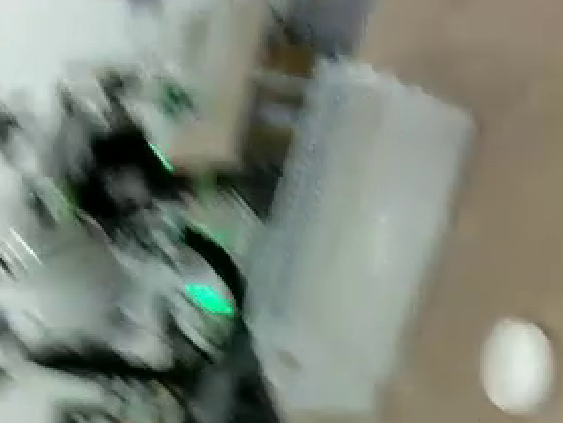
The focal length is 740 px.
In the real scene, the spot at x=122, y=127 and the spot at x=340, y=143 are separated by 10 in, point to point.
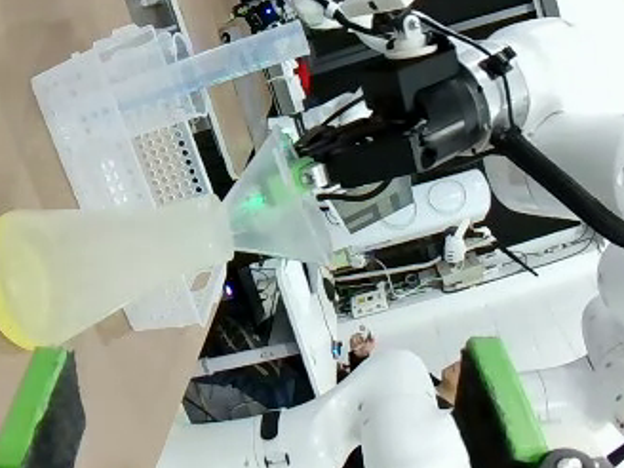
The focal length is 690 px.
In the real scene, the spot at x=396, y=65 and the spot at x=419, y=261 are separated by 184 in, point to point.
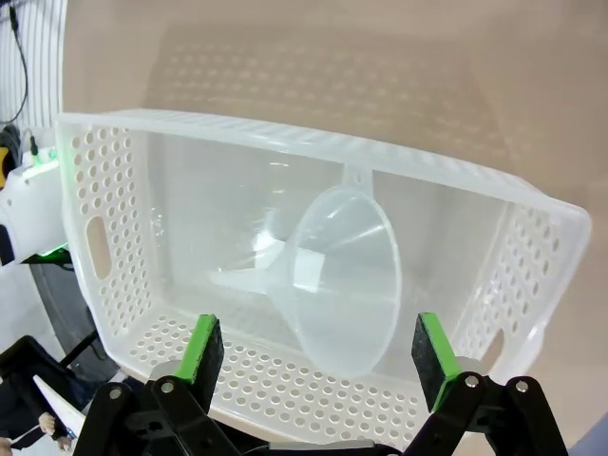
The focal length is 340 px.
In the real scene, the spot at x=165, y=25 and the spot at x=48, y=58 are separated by 16 in, point to point.
